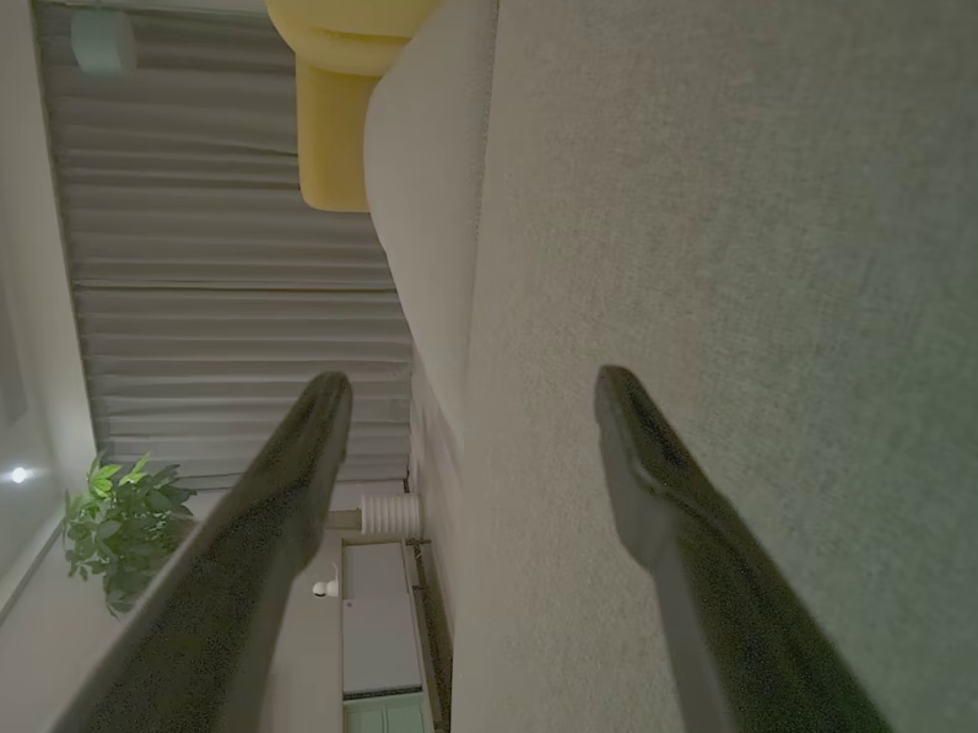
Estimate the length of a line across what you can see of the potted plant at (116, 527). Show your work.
True size ~ 73.1 cm
Opposite edges: (80, 576), (162, 467)
Size in pixels = sqrt((162 - 80)**2 + (576 - 467)**2) = 136 px
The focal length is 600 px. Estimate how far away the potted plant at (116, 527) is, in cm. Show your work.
Depth = focal length * true size / size in pixels = 600 * 73.1 / 136 = 322.5 cm
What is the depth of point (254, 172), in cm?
362.9
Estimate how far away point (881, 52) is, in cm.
11.0
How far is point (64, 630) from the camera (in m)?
2.975
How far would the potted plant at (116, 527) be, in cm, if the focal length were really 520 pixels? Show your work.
Depth = focal length * true size / size in pixels = 520 * 73.1 / 136 = 279.5 cm
